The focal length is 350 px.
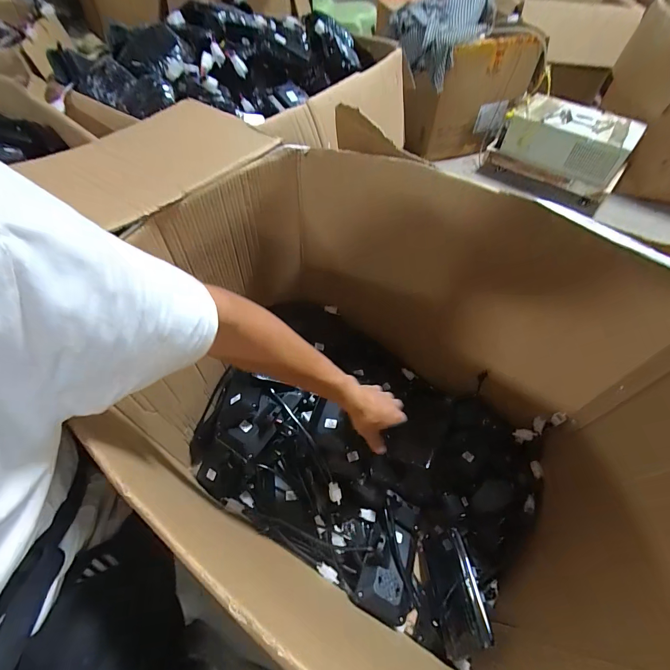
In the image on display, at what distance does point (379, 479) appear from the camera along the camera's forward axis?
65.7cm

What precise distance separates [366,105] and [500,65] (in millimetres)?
780

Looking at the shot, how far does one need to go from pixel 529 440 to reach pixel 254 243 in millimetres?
653

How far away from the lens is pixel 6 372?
189 mm

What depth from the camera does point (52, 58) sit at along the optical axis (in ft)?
2.33

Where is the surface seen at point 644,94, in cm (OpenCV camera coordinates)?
(107.6, -83.7, 122.5)

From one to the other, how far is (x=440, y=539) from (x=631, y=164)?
149.4 centimetres

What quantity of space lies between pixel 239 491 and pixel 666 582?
1.975 ft

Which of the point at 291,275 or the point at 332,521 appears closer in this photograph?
the point at 332,521

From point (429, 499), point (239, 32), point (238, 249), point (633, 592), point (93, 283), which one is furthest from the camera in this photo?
point (239, 32)

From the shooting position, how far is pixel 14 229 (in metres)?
0.17

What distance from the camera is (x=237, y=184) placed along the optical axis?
0.52 meters

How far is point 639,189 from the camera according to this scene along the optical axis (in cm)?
133.5

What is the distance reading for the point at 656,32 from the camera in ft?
3.81

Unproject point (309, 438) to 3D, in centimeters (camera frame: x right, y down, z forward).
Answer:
(-4.6, 18.8, 64.2)

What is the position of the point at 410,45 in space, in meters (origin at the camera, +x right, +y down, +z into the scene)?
(0.278, -1.072, 1.307)

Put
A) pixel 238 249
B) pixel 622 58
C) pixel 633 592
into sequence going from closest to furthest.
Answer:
pixel 633 592 < pixel 238 249 < pixel 622 58

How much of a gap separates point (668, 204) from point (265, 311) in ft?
5.54

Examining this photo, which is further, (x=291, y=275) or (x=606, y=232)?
(x=291, y=275)

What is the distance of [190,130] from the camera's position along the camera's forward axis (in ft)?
1.99

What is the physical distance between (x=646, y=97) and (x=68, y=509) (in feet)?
6.16

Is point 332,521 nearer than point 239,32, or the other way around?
point 332,521

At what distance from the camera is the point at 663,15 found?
3.691 ft
